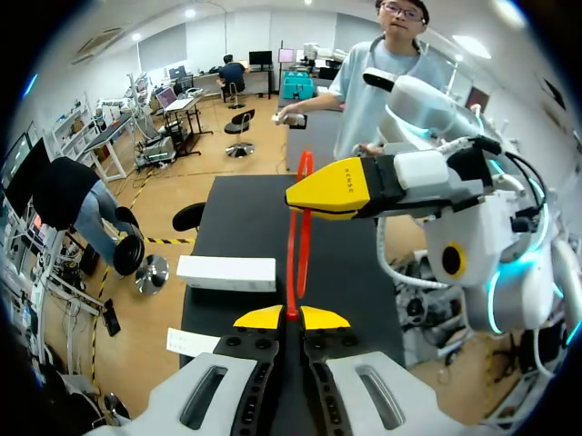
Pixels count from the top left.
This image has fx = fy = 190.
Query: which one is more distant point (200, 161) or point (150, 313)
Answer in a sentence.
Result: In terms of distance to the camera, between point (200, 161) and point (150, 313) the larger belongs to point (200, 161).
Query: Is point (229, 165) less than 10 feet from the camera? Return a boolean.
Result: true
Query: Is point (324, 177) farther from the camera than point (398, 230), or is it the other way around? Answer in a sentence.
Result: Of point (324, 177) and point (398, 230), the one sitting further away is point (398, 230).
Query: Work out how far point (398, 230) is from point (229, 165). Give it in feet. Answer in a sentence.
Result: The distance of point (398, 230) from point (229, 165) is about 6.7 feet.
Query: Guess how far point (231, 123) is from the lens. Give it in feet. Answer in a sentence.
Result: The estimated depth of point (231, 123) from the camera is 6.5 feet.
